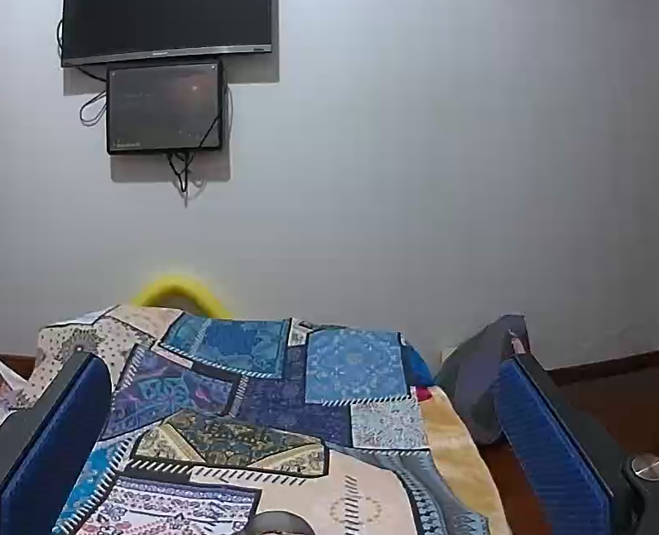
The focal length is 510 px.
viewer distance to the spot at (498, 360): 160.5cm
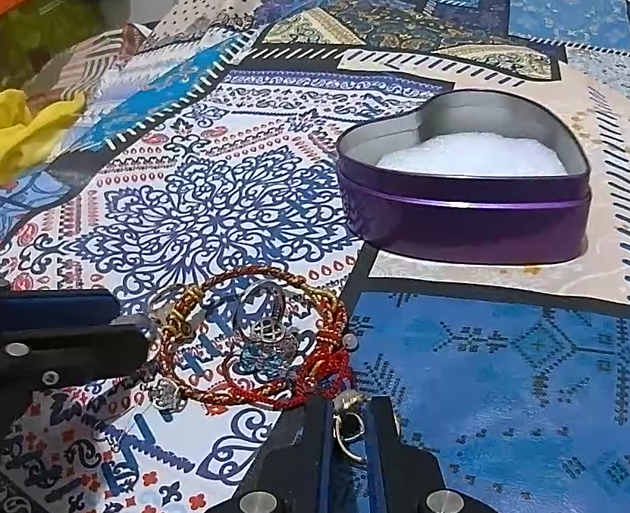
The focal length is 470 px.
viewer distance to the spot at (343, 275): 17.5cm
